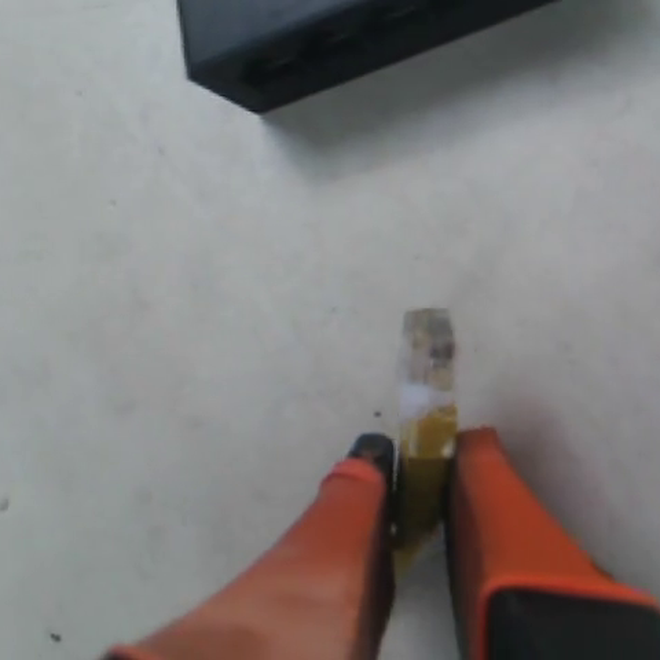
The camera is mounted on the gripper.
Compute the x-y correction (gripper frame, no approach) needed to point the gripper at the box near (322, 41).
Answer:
20 mm to the left, 73 mm up
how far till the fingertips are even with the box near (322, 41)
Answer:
43 mm
